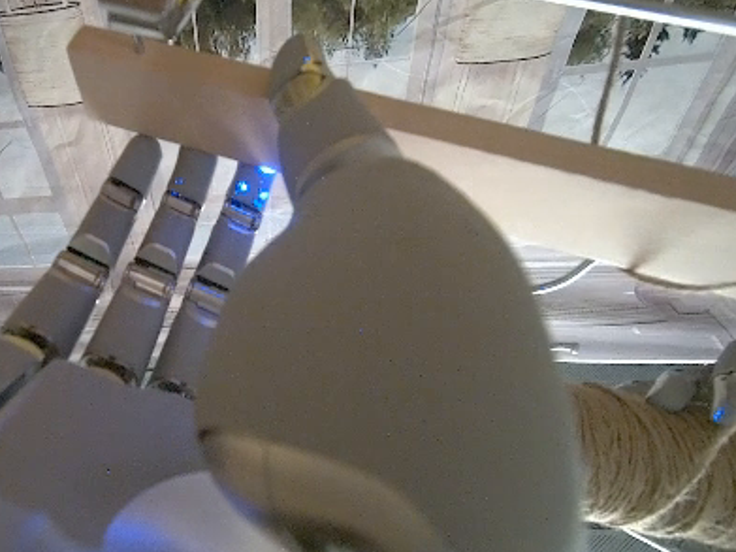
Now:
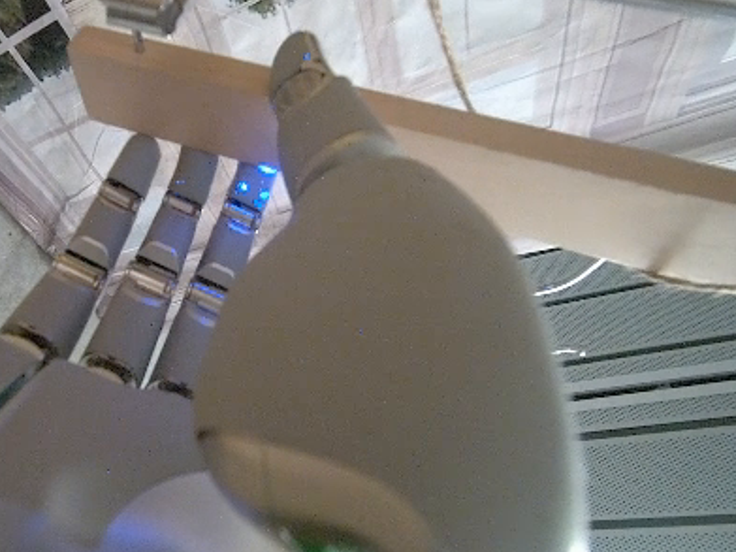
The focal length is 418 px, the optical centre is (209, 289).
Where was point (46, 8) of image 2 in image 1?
out of view
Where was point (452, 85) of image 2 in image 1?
hidden
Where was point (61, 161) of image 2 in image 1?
out of view
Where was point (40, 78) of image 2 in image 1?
out of view
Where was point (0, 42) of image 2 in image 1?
out of view
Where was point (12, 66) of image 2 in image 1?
out of view
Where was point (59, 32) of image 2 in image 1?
out of view
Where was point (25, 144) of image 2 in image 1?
out of view
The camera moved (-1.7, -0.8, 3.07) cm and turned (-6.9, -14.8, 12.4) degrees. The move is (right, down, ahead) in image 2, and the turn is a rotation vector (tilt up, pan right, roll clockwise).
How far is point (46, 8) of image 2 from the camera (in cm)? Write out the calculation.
In image 1: out of view, so can't triangulate
Estimated depth ≈ 52.6 cm
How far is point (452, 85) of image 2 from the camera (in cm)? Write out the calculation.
In image 1: hidden, so can't triangulate
Estimated depth ≈ 54.7 cm
